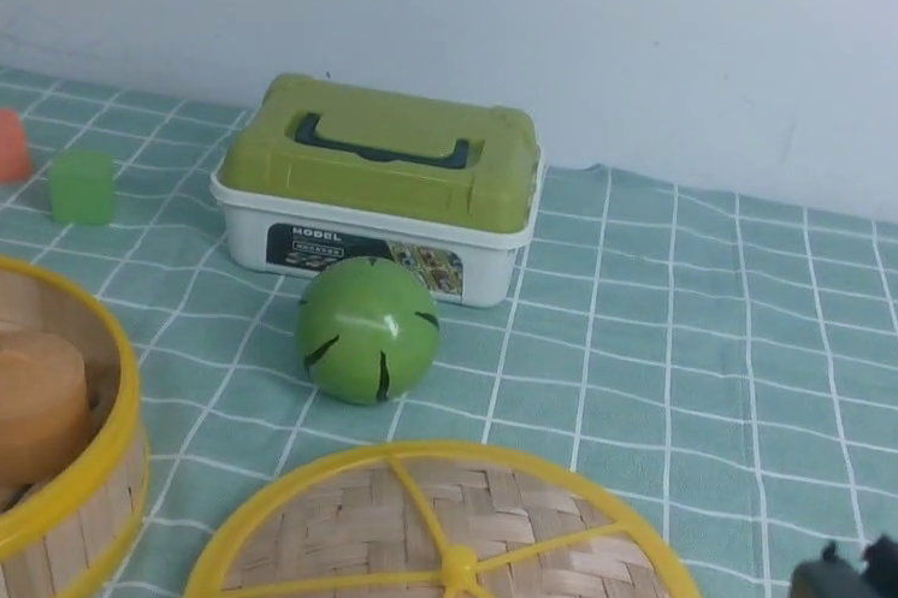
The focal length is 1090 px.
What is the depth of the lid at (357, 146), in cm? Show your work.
Actual size ≈ 17.4 cm
Endpoints: (246, 128), (536, 176)
Size in pixels = sqrt((536 - 246)^2 + (176 - 128)^2) = 294 px
Distance from the camera = focal length * actual size / size in pixels = 1090 * 17.4 / 294 = 64.5 cm
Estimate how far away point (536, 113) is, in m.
0.816
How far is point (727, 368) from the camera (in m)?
0.642
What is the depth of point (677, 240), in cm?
75.3
